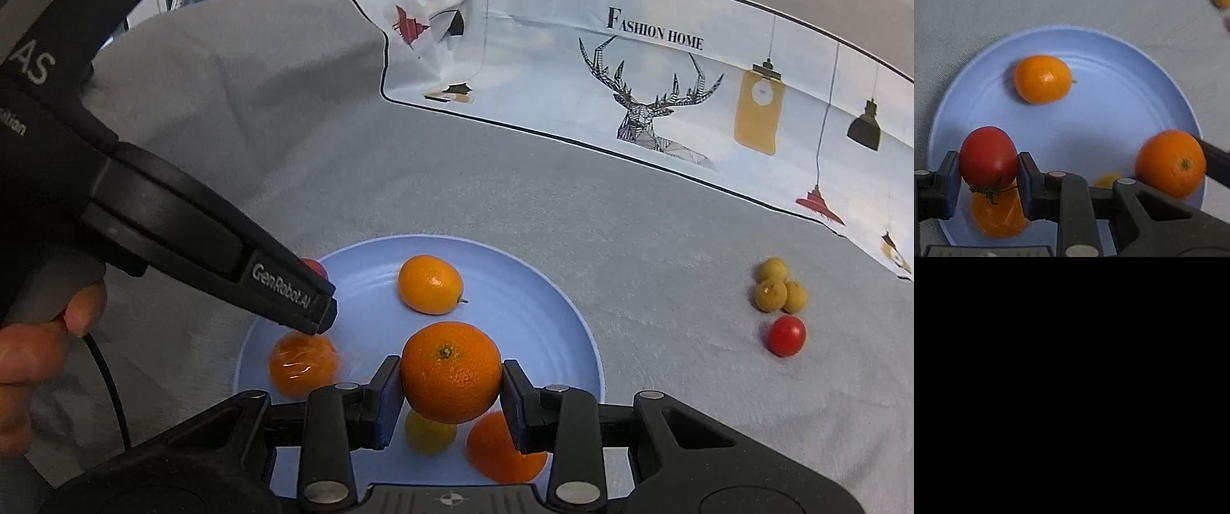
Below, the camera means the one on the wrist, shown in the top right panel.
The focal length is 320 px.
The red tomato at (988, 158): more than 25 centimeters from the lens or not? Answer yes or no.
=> No.
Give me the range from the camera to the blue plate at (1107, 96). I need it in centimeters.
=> 23.4 centimeters.
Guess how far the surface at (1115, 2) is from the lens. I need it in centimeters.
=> 28.2 centimeters.
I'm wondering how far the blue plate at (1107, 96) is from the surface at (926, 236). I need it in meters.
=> 0.156 meters.
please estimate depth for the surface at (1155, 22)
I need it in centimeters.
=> 28.7 centimeters.
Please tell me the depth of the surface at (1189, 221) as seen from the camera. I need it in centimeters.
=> 7.5 centimeters.
